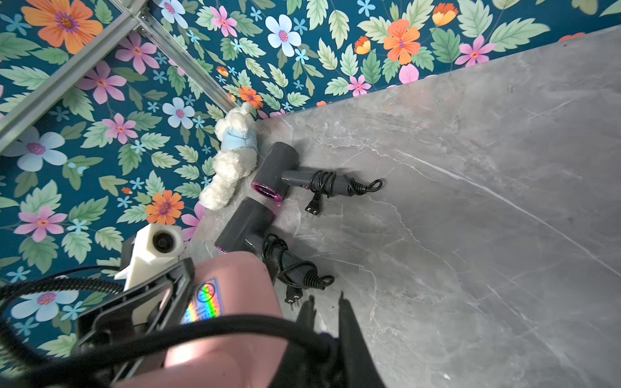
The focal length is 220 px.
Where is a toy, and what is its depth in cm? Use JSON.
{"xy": [236, 158], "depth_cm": 48.6}
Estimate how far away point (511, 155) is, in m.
0.30
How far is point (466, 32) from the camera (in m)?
0.37
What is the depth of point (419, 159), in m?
0.37
